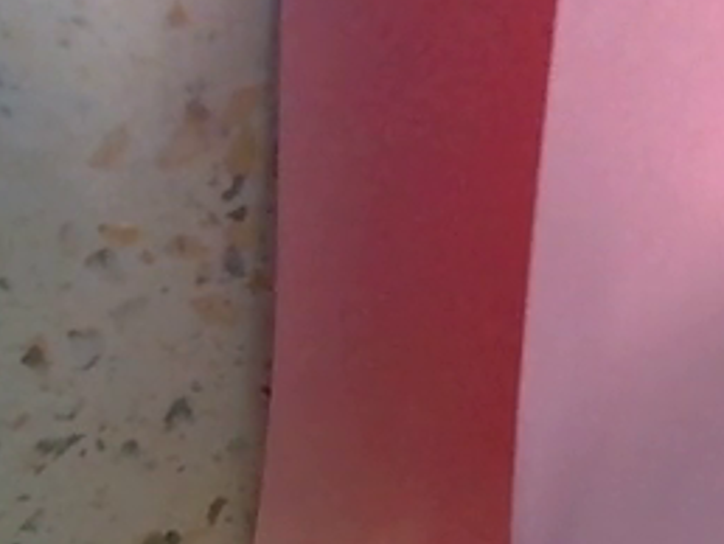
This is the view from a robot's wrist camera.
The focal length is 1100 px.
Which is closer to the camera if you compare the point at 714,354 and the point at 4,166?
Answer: point at 4,166
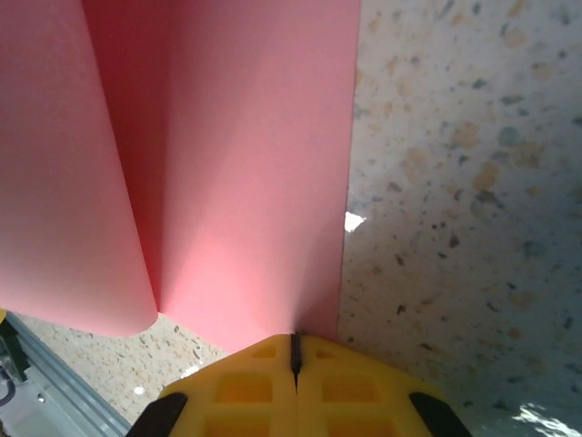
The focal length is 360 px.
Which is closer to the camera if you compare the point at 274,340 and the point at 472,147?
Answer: point at 472,147
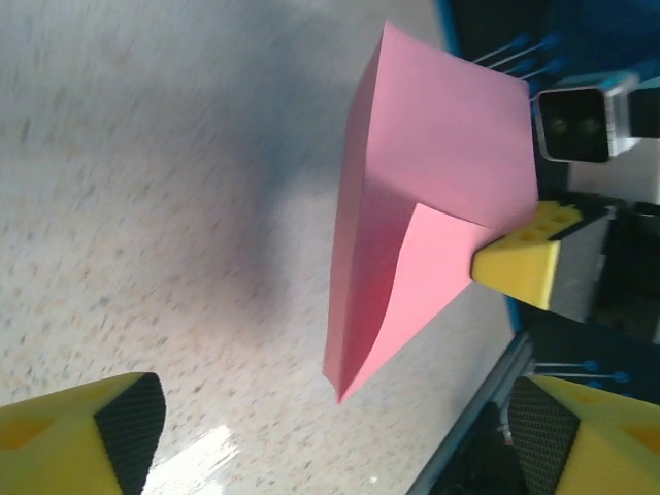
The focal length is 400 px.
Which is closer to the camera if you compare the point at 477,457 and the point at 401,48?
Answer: point at 401,48
